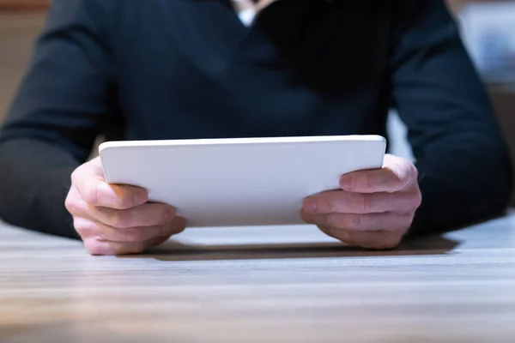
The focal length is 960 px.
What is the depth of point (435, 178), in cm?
102.2
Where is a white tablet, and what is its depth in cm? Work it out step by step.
Position in the image: (239, 174)
Edge pixels: (107, 179), (380, 166)
Apparent size = sqrt((380 - 107)^2 + (179 - 166)^2) = 273 px
Real size ≈ 23.7 cm
Depth = focal length * real size / apparent size = 960 * 23.7 / 273 = 83.3 cm
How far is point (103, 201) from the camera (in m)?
0.861
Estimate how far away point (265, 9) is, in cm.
122.7
